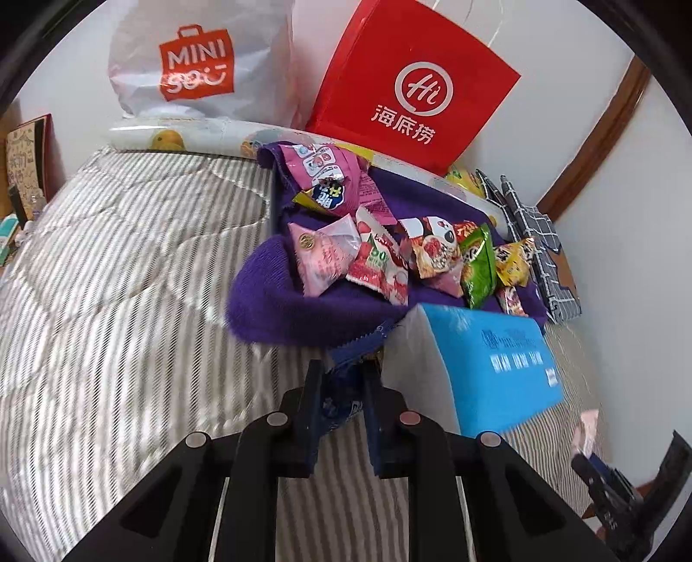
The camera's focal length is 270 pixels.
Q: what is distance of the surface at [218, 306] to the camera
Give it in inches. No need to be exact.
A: 6 in
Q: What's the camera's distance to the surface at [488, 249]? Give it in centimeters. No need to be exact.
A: 23 cm
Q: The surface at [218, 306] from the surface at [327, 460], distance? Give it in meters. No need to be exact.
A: 0.11 m
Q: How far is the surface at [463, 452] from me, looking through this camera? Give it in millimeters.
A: 63 mm
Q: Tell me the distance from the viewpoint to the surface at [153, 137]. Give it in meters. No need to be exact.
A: 0.19 m
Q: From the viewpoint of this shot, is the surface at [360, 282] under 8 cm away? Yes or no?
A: No
